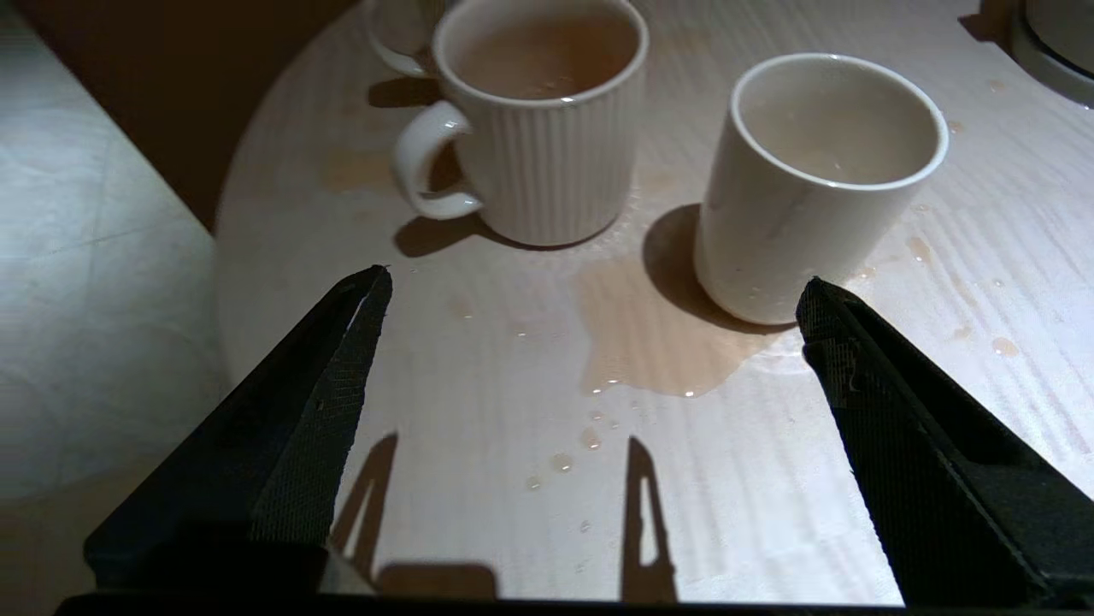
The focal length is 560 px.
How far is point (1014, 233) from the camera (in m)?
0.298
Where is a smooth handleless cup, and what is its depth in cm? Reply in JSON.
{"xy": [816, 180], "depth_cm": 19.5}
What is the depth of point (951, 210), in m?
0.308
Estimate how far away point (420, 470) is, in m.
0.244
